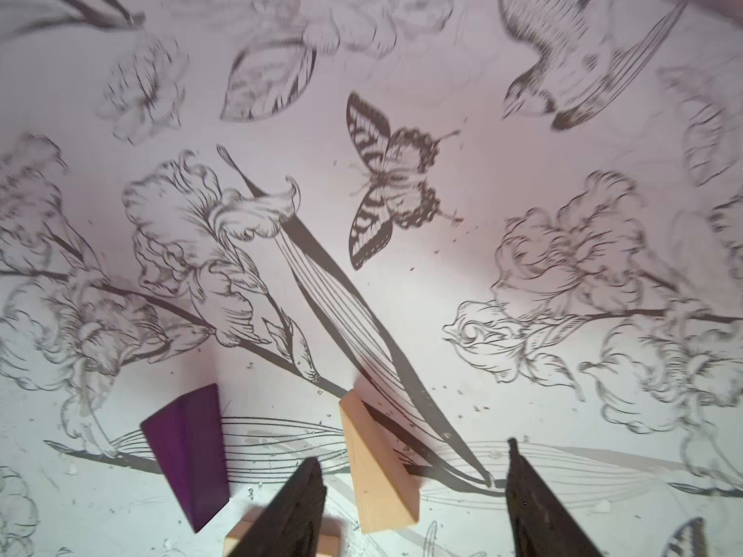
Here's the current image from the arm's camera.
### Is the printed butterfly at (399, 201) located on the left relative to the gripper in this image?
Yes

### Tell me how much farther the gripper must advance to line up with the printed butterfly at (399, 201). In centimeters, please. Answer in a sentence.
The printed butterfly at (399, 201) lies ahead of the gripper tips, along the gripper axis, by 13.3 cm.

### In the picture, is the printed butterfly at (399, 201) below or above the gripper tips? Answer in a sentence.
In the picture, the printed butterfly at (399, 201) is above the gripper tips.

